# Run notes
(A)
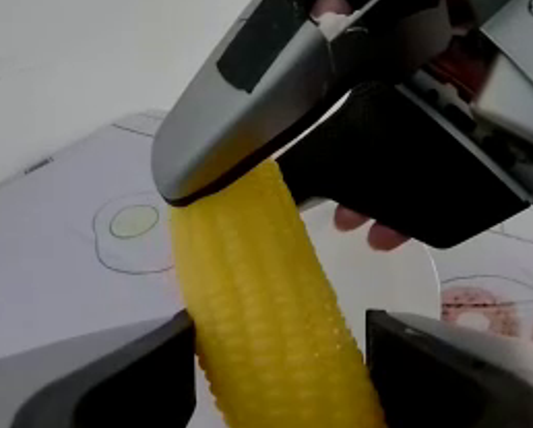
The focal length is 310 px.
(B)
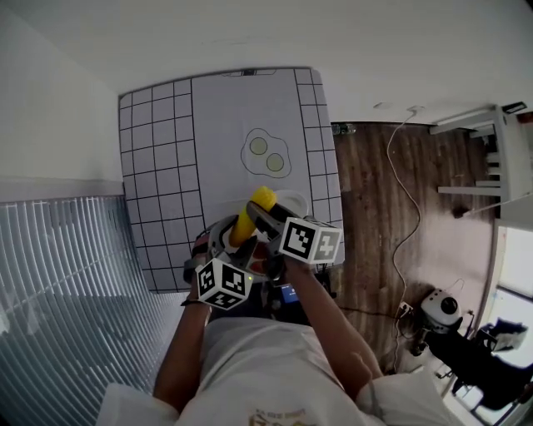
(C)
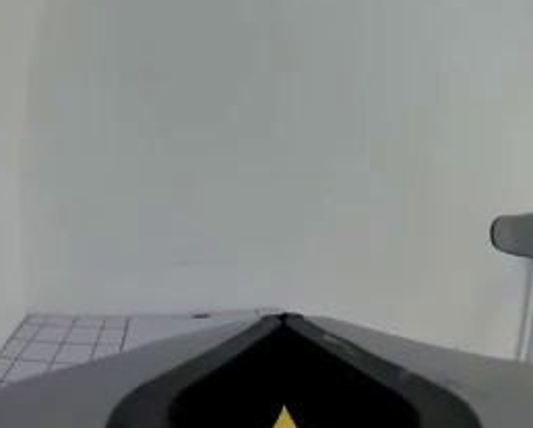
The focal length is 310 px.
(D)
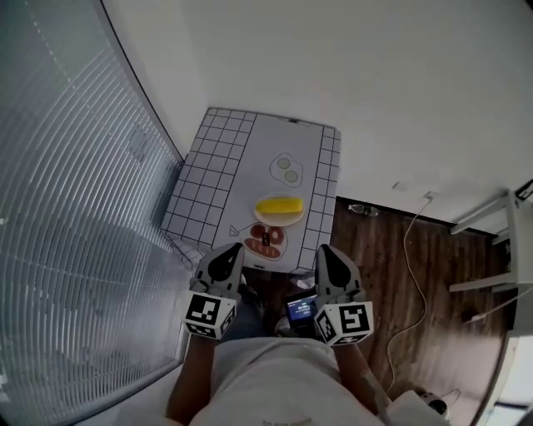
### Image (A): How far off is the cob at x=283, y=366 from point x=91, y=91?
Somewhere around 47.8 cm.

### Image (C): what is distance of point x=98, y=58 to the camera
46.3 cm or so.

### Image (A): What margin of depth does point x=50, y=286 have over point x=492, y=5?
It's 15.4 cm deeper.

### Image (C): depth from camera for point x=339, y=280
70.0 cm or so.

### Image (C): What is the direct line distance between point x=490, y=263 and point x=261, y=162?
Approximately 88.8 cm.

